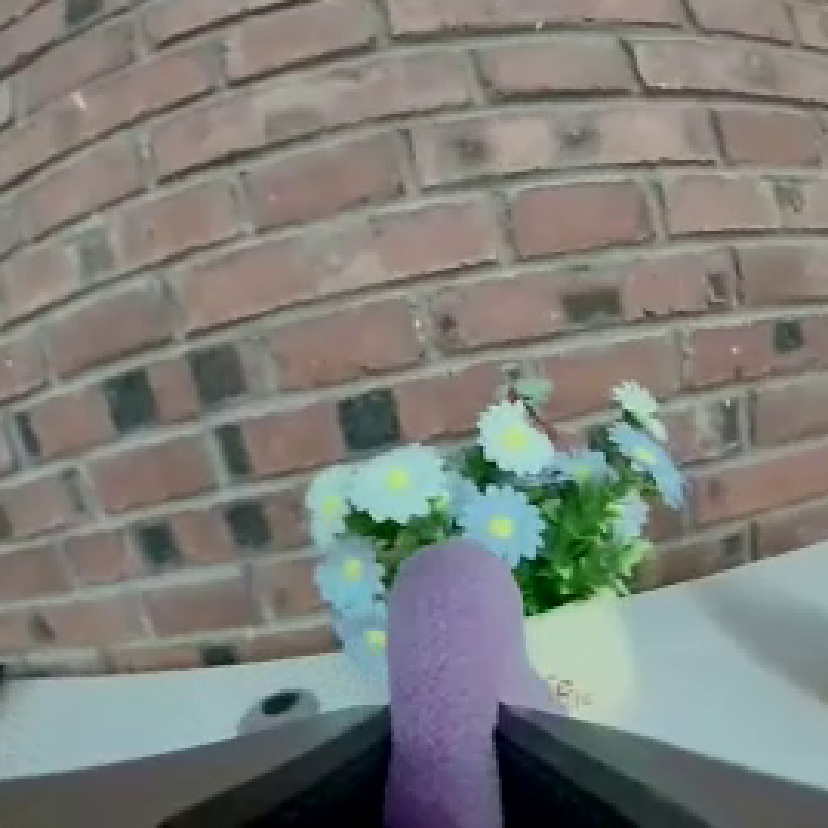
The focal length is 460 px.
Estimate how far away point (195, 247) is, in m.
0.289
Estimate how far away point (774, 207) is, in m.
0.307
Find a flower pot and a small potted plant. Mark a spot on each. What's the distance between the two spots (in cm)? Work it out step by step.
Flower pot: at (577, 647), depth ~ 22.0 cm
Small potted plant: at (555, 509), depth ~ 20.3 cm
Difference in the image plane ~ 7.3 cm
Depth difference = 22.0 - 20.3 = 1.7 cm
Straight-line distance = sqrt(difference in the image plane**2 + depth difference**2) = sqrt(7.3**2 + 1.7**2) = 7.5 cm
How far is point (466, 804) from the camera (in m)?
0.084
